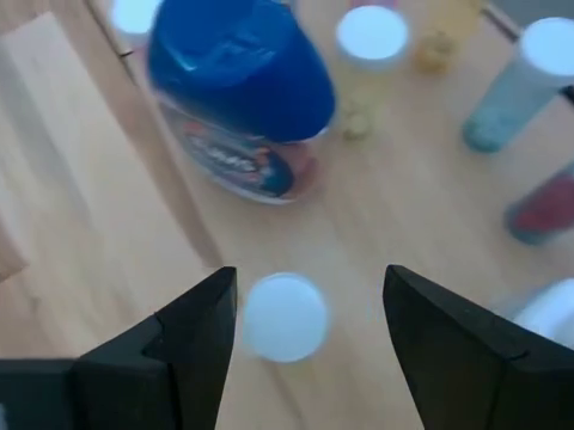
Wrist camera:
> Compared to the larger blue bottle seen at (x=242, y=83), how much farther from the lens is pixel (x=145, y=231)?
Approximately 12.8 cm
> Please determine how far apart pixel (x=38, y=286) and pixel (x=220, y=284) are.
Approximately 19.5 cm
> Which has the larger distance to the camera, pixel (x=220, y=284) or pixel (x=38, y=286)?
Pixel (x=38, y=286)
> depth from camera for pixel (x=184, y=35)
Approximately 11.5 cm
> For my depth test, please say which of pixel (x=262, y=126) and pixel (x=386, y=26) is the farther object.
Pixel (x=386, y=26)
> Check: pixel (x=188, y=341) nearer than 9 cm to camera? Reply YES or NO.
YES
